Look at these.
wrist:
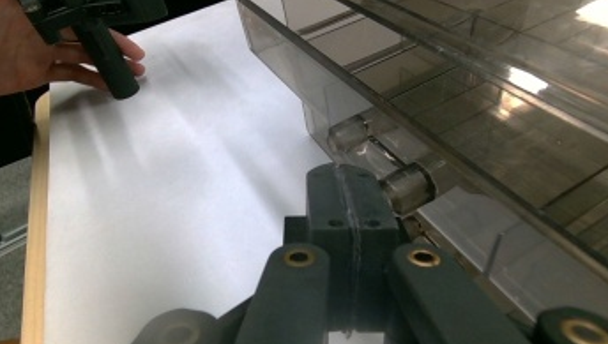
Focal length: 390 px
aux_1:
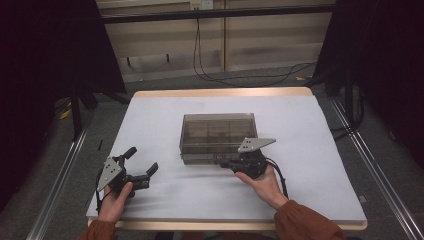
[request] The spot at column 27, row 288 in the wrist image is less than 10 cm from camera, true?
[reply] No
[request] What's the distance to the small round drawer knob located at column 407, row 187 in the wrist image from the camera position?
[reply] The small round drawer knob located at column 407, row 187 in the wrist image has a depth from the camera of 9.4 cm.
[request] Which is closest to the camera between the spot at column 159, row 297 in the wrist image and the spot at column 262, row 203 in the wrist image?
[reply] From the camera's viewpoint, the closer of the spot at column 159, row 297 in the wrist image and the spot at column 262, row 203 in the wrist image is the spot at column 159, row 297 in the wrist image.
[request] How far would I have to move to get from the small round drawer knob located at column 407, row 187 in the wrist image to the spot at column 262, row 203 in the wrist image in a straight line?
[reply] The Euclidean distance from the small round drawer knob located at column 407, row 187 in the wrist image to the spot at column 262, row 203 in the wrist image measures 13.6 cm.
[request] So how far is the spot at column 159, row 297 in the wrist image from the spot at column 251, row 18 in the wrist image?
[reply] A string stretched from the spot at column 159, row 297 in the wrist image to the spot at column 251, row 18 in the wrist image would measure 14.3 cm.
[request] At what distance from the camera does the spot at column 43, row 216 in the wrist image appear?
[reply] Looking through the camera, the spot at column 43, row 216 in the wrist image is about 27.1 cm away.
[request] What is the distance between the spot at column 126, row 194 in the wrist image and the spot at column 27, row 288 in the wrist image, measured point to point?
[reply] The estimated distance from the spot at column 27, row 288 in the wrist image to the spot at column 126, row 194 in the wrist image is 8.0 cm.
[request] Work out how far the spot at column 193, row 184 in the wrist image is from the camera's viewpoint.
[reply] The spot at column 193, row 184 in the wrist image lies at roughly 24.2 cm from the camera.
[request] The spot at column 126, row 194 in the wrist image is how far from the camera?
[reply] Seen from the camera, the spot at column 126, row 194 in the wrist image lies at a depth of 24.7 cm.
